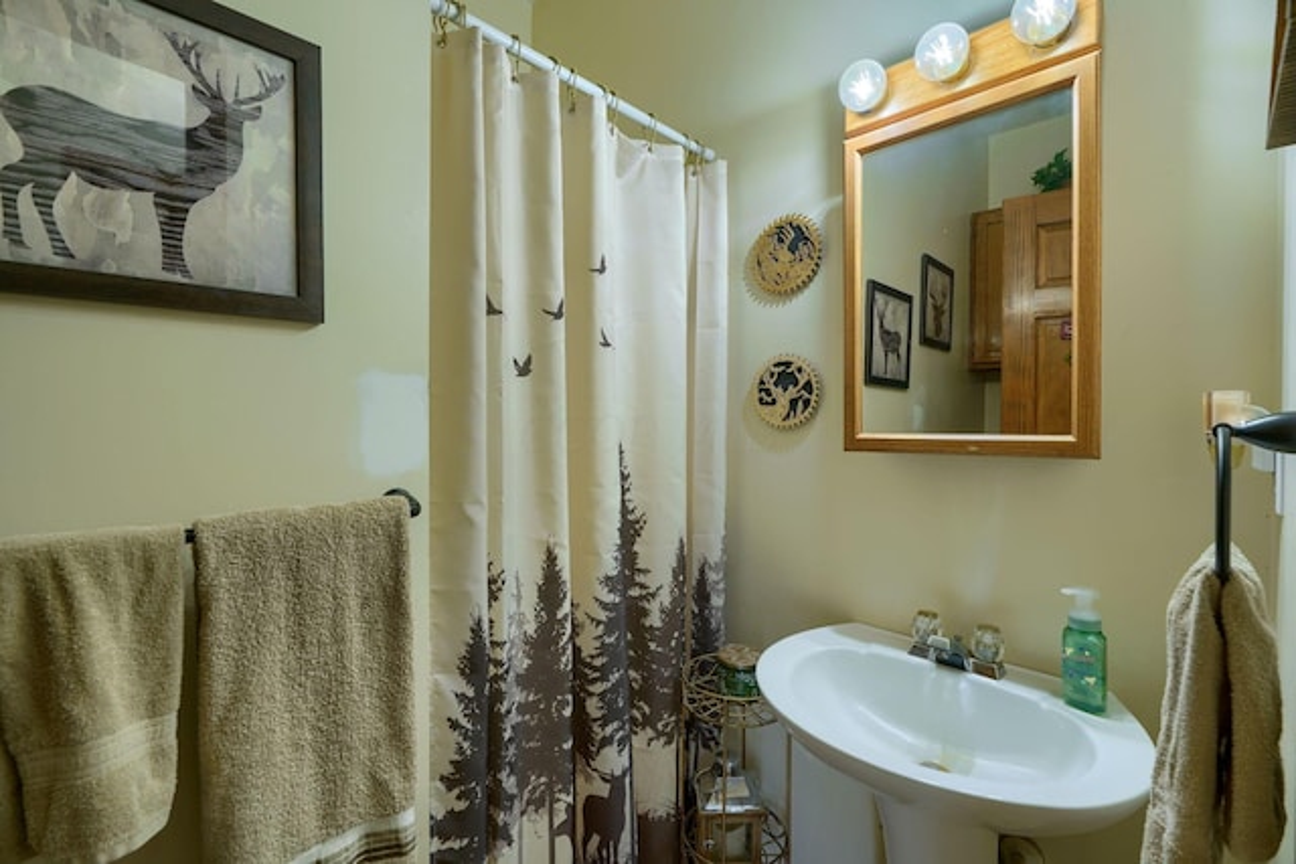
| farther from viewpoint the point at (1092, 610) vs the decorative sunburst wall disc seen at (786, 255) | decorative sunburst wall disc seen at (786, 255) |
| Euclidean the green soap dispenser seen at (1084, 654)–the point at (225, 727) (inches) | 40.3 |
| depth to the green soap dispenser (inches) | 35.0 |
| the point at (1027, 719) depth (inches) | 36.3 |
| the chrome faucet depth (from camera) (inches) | 40.1 |
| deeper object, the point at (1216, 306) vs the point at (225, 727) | point at (1216, 306) |
